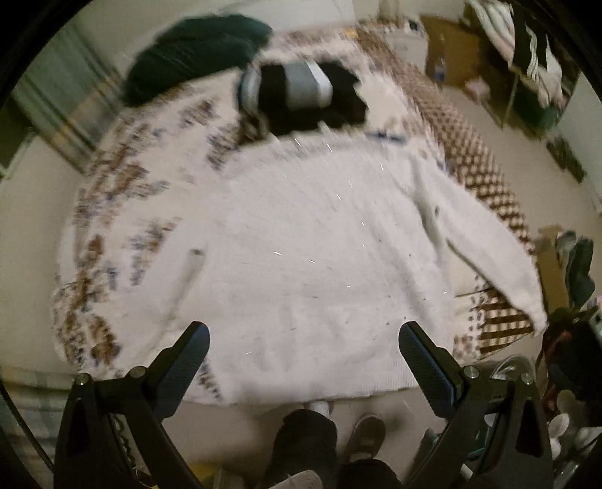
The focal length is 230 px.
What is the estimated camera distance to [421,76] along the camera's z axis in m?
0.577

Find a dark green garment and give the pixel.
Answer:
(195, 53)

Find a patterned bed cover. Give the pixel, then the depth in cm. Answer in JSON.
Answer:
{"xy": [112, 210], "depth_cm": 61.1}

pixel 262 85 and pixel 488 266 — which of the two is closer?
pixel 488 266

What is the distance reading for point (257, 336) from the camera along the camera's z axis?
0.398 metres

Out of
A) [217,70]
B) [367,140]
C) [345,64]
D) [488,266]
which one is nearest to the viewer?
[488,266]

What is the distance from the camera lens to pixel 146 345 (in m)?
0.441

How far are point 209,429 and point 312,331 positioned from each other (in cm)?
78.0

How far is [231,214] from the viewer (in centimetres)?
50.4

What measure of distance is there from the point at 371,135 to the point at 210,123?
545 mm

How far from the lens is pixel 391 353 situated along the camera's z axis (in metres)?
0.348

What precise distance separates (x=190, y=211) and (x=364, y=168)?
43.4 centimetres

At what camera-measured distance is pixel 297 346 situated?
37.9 cm

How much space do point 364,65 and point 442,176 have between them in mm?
612

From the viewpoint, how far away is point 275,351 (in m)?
0.383

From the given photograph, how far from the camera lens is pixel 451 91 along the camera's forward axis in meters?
1.178

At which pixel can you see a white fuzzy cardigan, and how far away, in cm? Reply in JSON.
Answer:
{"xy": [308, 241], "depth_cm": 43.5}

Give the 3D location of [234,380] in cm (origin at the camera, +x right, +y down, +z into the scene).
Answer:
(-12.8, 23.9, 38.1)

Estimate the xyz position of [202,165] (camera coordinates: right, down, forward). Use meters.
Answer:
(-0.288, -0.259, 0.589)

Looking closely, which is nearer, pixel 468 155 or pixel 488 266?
pixel 488 266
